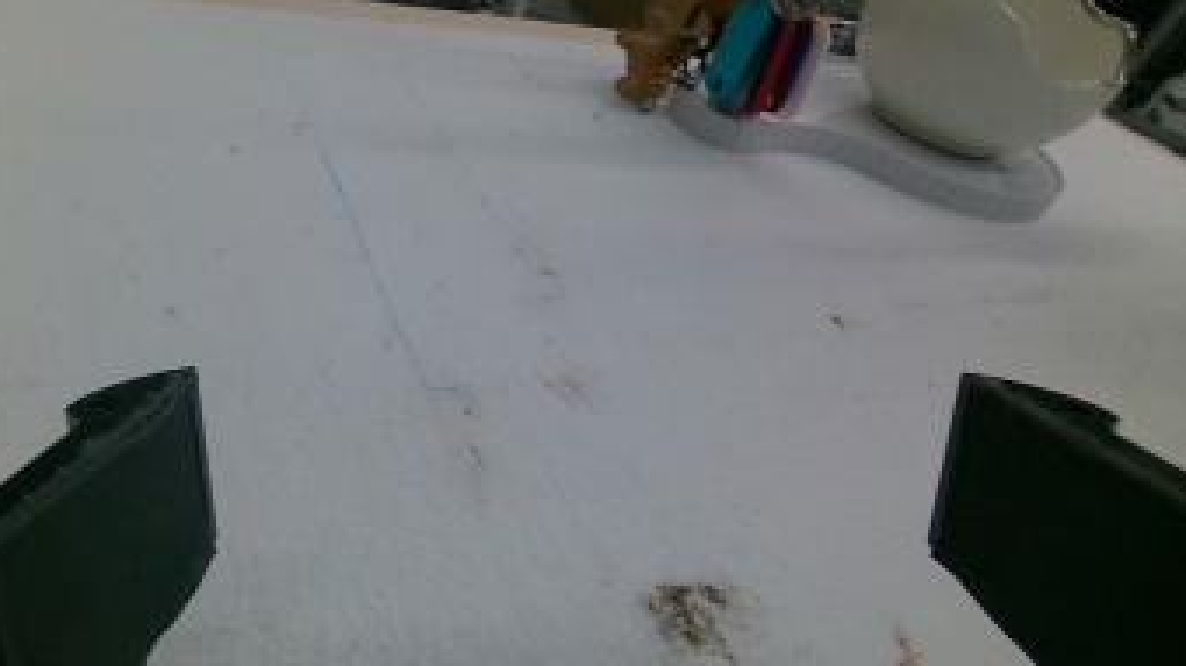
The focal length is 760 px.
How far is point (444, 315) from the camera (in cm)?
23.4
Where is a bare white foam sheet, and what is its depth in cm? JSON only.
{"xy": [580, 346], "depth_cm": 23.8}
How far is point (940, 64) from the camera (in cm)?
38.0
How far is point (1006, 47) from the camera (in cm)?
36.0
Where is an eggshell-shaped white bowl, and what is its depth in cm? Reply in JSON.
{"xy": [992, 50], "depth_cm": 36.3}
